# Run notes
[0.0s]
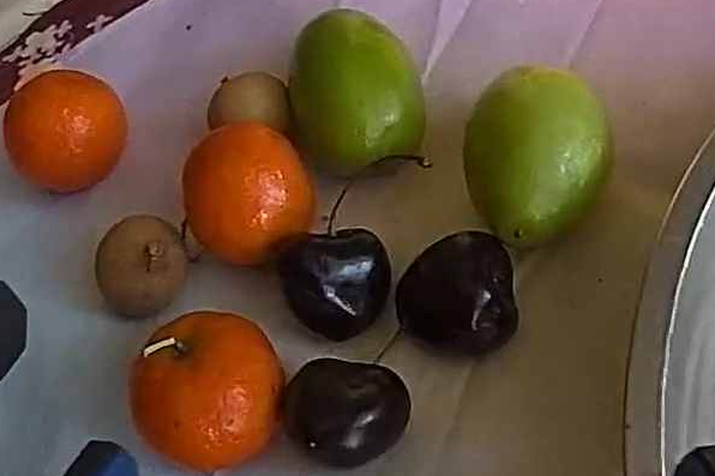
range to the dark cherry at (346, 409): 15.2 cm
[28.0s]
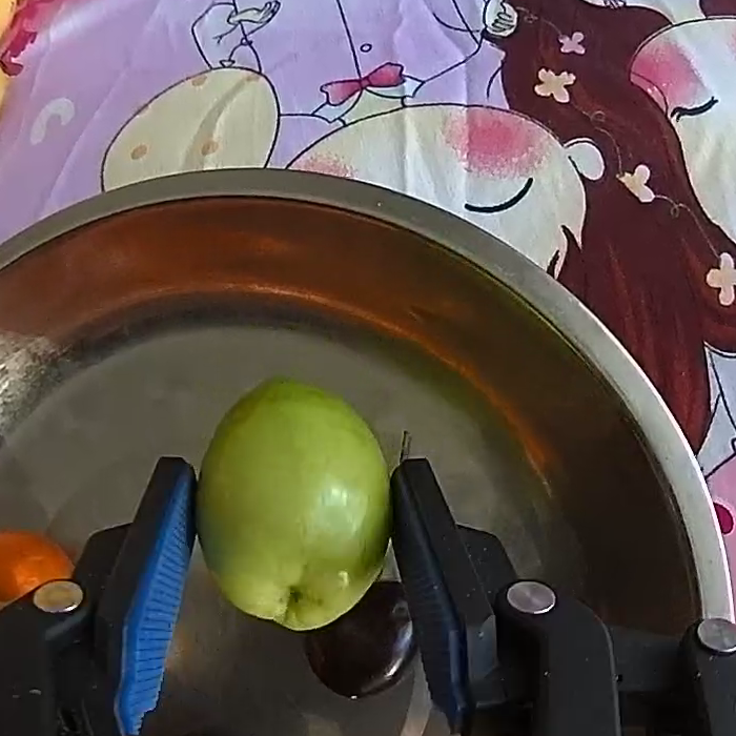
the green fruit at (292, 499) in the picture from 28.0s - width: 3.4 cm
